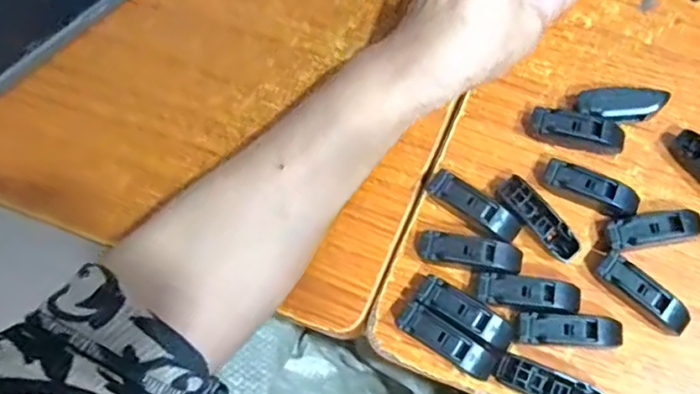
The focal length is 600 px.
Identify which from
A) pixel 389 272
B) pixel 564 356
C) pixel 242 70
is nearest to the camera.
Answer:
pixel 564 356

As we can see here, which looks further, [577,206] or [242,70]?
[242,70]

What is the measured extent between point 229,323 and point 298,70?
0.166 meters

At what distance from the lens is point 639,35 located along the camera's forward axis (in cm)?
35.3

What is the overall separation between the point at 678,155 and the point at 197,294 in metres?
0.273

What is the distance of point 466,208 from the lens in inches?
12.81

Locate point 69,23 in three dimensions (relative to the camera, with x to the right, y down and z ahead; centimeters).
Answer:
(-17.2, -11.0, 42.9)

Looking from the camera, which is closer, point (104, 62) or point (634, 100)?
point (634, 100)

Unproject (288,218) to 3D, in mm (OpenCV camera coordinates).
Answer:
(-28, 11, 314)

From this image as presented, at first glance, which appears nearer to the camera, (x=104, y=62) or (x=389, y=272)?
(x=389, y=272)

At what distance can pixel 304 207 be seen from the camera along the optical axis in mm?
316

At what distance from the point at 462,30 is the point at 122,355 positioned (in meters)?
0.224

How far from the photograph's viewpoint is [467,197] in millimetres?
327

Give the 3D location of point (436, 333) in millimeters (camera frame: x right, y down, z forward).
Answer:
(46, 70, 304)

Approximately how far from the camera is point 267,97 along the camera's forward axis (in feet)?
1.281

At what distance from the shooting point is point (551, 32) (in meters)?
0.362

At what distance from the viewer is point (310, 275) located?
0.343 meters

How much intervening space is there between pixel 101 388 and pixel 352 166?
0.150 m

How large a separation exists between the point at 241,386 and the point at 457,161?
0.657ft

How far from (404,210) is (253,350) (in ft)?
0.516

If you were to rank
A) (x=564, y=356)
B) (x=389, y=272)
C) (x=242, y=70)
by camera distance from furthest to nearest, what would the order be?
(x=242, y=70) > (x=389, y=272) > (x=564, y=356)

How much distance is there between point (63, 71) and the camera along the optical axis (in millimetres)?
422

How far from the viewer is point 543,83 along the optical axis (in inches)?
13.89
